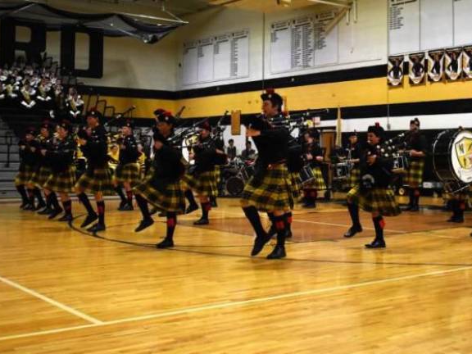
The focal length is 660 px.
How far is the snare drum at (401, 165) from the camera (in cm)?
1018.8
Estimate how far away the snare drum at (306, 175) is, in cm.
987.5
